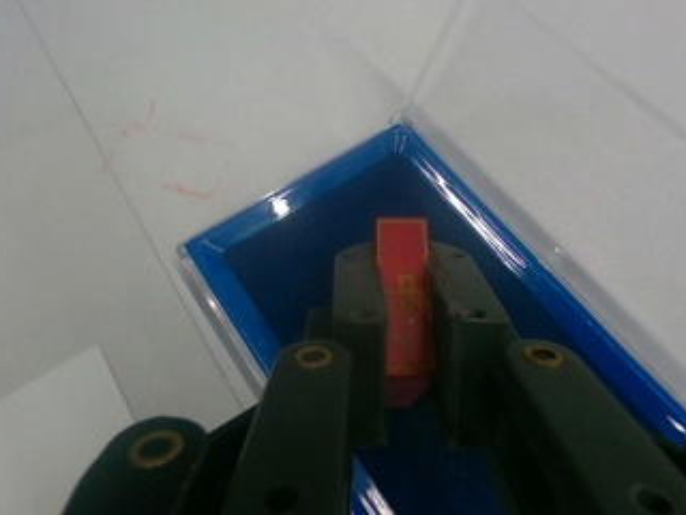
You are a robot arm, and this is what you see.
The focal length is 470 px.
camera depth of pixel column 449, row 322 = 78 mm.
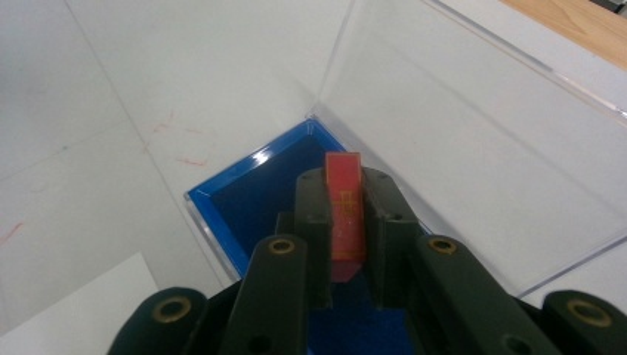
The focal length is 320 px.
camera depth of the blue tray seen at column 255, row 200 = 164 mm.
